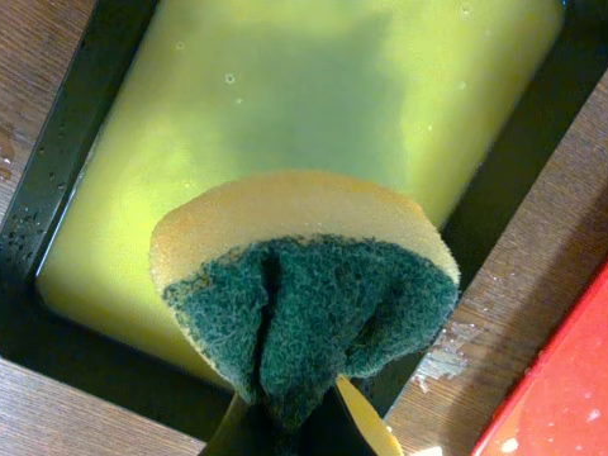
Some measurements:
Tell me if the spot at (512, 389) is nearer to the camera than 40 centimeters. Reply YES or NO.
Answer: YES.
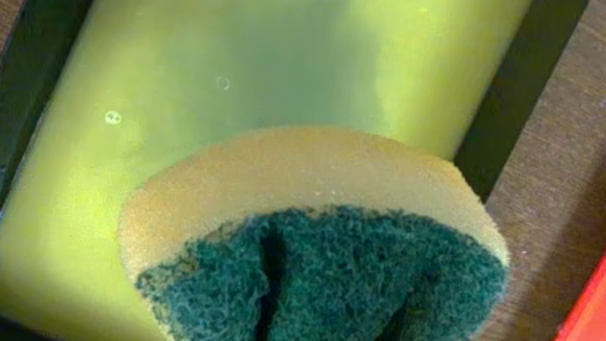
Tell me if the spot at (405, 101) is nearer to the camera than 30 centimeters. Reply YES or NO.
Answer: YES.
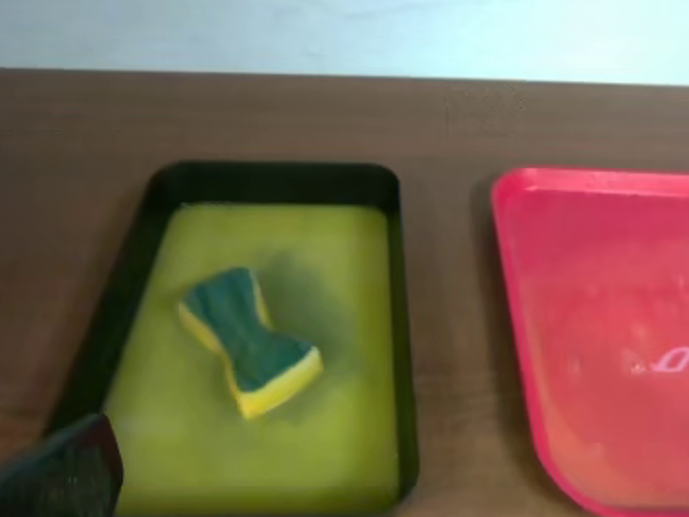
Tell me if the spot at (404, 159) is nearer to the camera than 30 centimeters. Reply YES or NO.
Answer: NO.
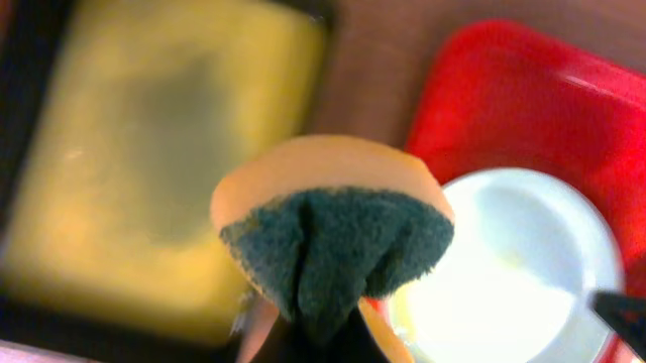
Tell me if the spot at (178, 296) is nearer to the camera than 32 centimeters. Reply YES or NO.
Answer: YES.
